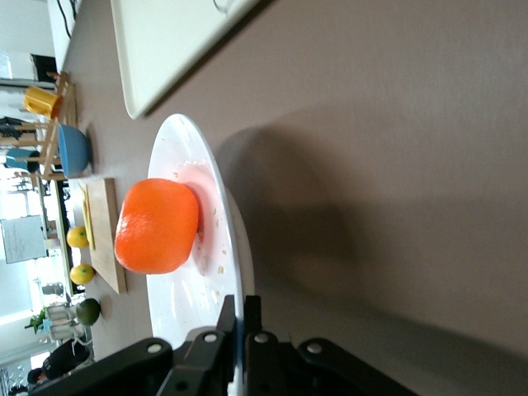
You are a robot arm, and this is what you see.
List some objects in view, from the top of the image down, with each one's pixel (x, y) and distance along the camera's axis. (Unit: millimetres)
white tray: [158, 42], 348 mm
yellow mug: [36, 100], 838 mm
blue bowl: [75, 150], 757 mm
wooden cutting board: [104, 213], 649 mm
orange fruit: [157, 223], 237 mm
yellow lemon: [77, 237], 885 mm
yellow lemon: [82, 274], 940 mm
green avocado: [87, 312], 938 mm

